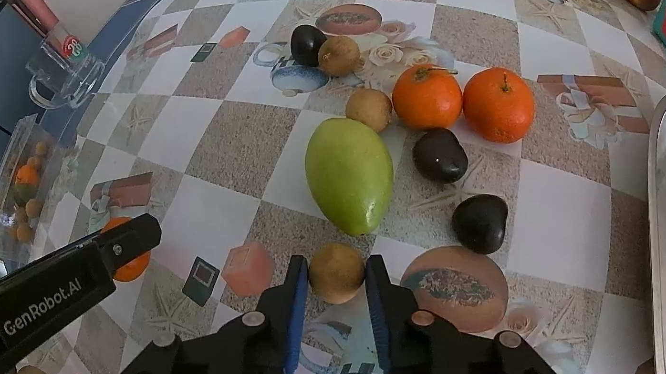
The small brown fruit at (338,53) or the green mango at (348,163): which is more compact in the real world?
The small brown fruit.
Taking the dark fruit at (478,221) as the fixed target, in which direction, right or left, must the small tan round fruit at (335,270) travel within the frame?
Right.
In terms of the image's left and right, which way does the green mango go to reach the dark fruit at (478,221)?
Right.
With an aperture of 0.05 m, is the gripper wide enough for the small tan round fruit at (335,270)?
Yes.
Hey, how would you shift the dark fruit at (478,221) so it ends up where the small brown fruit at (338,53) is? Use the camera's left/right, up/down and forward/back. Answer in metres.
0.06 m to the left; 0.09 m up; 0.05 m forward.
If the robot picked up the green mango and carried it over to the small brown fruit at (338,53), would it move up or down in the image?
Up.
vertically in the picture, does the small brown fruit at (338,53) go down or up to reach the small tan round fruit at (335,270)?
Down.
